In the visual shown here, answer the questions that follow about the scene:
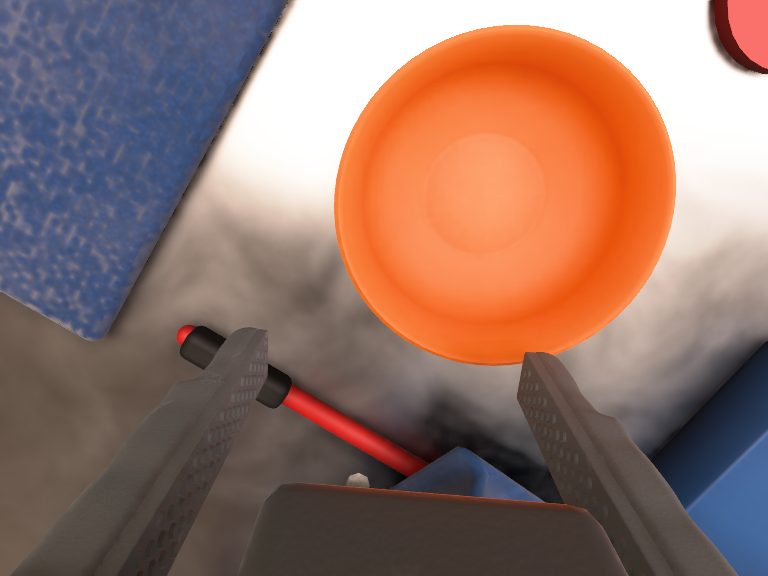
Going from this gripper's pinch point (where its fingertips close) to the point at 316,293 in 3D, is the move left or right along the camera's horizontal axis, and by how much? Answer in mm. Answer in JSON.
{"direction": "left", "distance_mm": 33}

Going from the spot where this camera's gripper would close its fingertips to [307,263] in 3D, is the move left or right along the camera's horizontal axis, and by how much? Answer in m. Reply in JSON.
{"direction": "left", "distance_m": 0.036}

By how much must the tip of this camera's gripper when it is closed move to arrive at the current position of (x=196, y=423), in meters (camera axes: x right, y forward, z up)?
(-0.044, -0.055, -0.005)

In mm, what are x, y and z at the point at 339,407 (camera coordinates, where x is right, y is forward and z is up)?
(-21, 242, -56)

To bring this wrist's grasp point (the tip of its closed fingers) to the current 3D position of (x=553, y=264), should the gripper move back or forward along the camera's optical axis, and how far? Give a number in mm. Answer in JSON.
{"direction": "forward", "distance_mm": 38}

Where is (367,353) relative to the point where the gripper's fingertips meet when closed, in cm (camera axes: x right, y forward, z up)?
(-1.1, 6.6, -0.5)

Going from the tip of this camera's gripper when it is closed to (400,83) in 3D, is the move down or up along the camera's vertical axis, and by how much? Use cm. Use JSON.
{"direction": "up", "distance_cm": 8.7}

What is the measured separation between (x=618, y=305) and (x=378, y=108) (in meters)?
0.104

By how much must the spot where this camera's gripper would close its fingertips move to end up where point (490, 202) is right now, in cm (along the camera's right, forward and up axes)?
(3.9, 3.8, 5.8)

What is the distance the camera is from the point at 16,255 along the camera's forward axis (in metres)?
0.210

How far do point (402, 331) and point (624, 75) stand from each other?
0.106 meters

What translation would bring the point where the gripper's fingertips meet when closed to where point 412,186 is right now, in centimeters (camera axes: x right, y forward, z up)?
(0.8, 3.5, 6.4)

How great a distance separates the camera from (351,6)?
19.2 centimetres

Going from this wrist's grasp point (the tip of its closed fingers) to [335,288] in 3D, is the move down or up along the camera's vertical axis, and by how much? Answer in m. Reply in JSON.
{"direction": "up", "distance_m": 0.024}

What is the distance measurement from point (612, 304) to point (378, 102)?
0.341 feet

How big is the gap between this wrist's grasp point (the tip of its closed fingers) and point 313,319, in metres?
0.072

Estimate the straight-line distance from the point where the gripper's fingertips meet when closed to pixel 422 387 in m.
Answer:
0.075

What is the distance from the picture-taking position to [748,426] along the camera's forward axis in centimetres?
21.0

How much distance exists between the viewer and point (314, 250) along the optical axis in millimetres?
219

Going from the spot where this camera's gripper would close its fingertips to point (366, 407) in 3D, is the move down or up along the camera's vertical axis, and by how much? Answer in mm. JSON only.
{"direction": "down", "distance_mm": 31}
